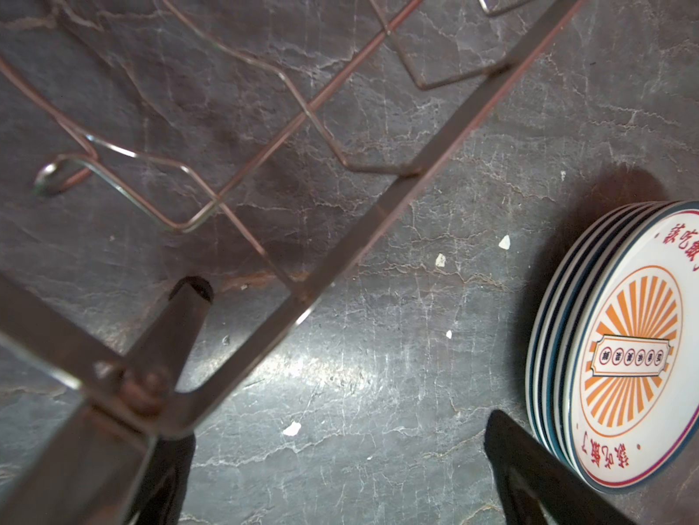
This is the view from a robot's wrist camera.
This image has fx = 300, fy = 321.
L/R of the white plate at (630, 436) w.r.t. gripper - right
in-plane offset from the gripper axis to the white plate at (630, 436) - right: 0.208 m, down: 0.111 m
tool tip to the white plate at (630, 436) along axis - 0.071 m
